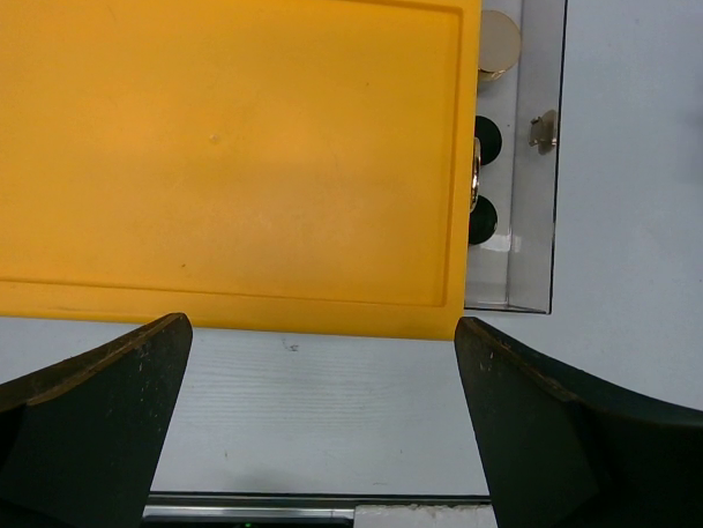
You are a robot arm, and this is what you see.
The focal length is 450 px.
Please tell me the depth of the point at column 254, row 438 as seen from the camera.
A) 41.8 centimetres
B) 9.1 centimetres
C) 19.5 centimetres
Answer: A)
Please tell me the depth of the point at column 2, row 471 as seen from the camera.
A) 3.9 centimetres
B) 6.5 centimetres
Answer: B)
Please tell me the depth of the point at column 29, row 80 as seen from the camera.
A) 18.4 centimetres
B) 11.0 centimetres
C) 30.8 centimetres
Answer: A)
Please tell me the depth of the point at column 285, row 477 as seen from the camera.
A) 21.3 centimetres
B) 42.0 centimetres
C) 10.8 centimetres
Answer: B)
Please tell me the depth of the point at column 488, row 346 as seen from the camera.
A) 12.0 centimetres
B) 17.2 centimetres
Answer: A)
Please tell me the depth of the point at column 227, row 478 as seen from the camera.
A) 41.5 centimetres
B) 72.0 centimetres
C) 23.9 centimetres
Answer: A)
